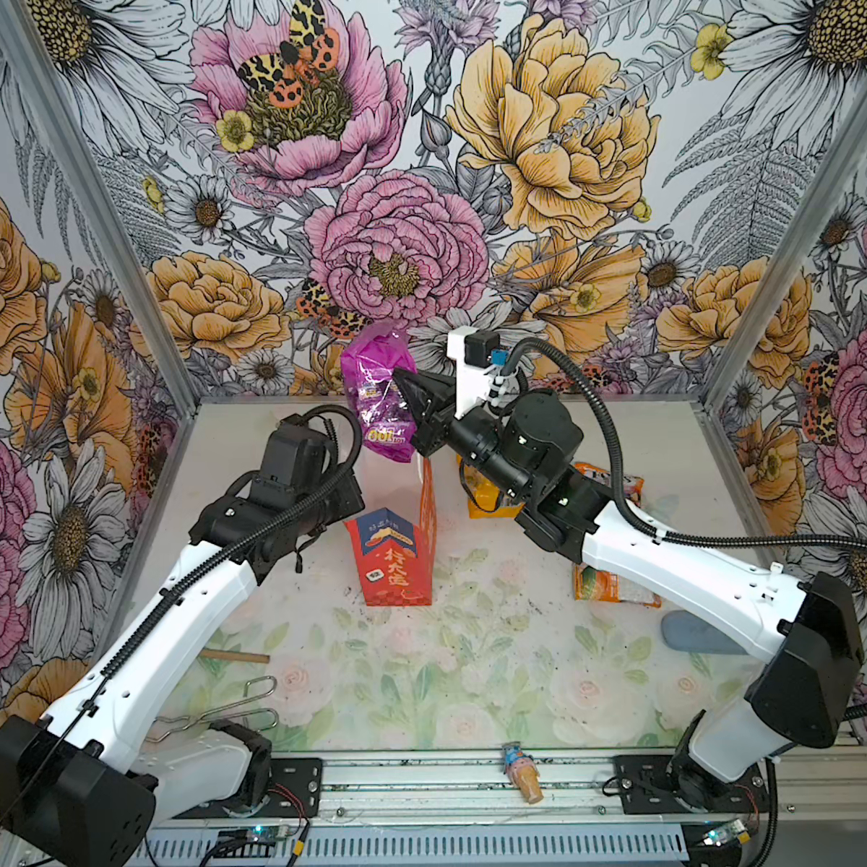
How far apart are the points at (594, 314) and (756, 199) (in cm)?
32.2
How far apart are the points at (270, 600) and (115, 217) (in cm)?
70.7
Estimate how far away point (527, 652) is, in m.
0.879
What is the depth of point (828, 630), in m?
0.483
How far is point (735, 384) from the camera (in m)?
1.201
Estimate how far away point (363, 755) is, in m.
0.795
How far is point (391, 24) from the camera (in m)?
0.753
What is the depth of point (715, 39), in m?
0.767
